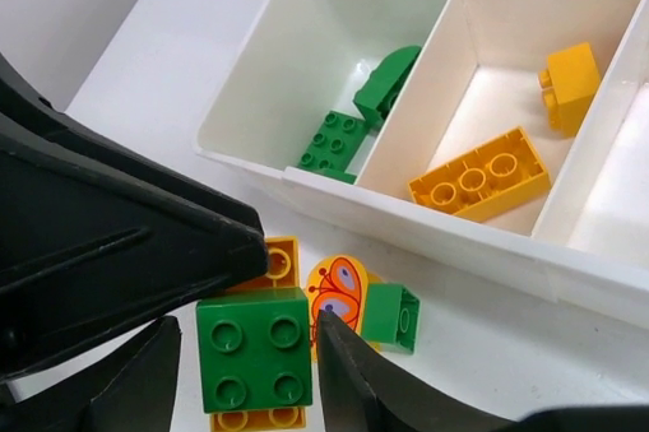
If the yellow brick @ column 501, row 173 and the green lego @ column 253, row 333 were slid sideways until both sat on one line of sight from the camera, which would be hidden behind the other, the green lego @ column 253, row 333 or the yellow brick @ column 501, row 173?
the yellow brick
The yellow brick @ column 501, row 173 gets reached by a sideways scan starting at the image centre if the scan goes which way, right or left?
right
For someone standing across from the camera and looking straight back at it, is the green lego @ column 253, row 333 to the left or right of the yellow brick @ column 501, row 173?
right
With focus locked on the small green brick @ column 334, row 144, does the green lego @ column 253, row 333 sit behind the focus or in front of the focus?
in front of the focus
